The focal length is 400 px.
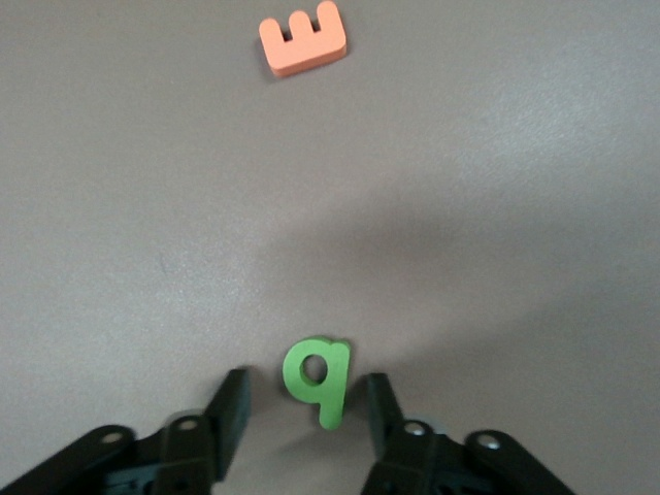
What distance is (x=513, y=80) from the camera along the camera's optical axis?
0.159 metres

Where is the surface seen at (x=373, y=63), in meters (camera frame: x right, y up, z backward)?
(0.016, 0.076, -0.160)

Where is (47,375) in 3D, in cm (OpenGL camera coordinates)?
(-11.5, -5.0, -15.9)

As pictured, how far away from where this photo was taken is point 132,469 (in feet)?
0.340

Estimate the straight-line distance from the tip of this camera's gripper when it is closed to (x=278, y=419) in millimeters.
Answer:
14

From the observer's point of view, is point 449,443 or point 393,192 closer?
point 449,443

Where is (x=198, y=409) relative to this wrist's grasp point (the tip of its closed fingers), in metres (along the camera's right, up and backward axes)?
(-0.043, 0.000, 0.008)

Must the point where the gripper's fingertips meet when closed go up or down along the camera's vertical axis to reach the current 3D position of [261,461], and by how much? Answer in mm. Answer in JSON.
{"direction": "down", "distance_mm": 20}

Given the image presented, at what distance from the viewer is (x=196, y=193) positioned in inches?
6.32

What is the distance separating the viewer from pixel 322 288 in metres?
0.158

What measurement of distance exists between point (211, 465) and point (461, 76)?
0.528 ft

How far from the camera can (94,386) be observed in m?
0.159

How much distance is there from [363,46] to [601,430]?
0.582 ft

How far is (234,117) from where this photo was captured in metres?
0.161

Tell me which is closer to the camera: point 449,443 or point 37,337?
point 449,443

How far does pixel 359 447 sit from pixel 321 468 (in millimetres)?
17

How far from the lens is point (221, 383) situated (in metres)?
0.158

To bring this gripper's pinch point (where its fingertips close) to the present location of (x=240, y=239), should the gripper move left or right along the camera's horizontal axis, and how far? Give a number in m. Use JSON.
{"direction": "left", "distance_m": 0.026}

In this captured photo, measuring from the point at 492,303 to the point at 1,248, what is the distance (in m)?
0.199

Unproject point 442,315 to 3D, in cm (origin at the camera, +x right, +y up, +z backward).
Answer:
(4.3, -2.5, -15.6)

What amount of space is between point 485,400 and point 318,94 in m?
0.138

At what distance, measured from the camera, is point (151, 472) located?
10.1 cm

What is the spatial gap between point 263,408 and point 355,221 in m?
0.082

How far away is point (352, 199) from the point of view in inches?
6.25

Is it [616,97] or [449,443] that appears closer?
[449,443]
